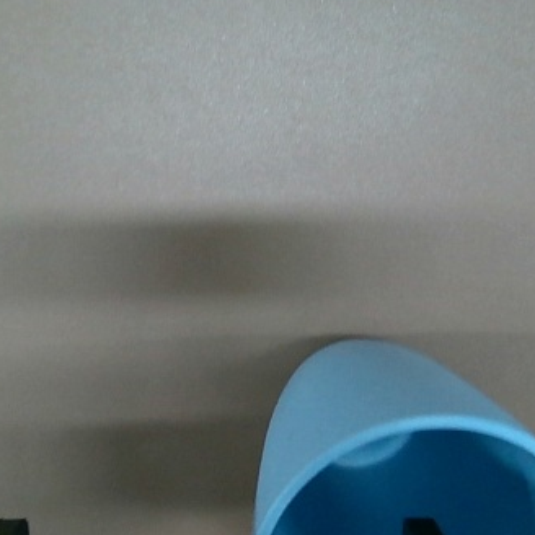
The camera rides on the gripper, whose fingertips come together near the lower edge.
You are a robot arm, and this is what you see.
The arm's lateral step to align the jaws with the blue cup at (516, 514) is 8.6 centimetres to the right.
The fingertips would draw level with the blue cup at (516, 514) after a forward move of 2.0 centimetres.
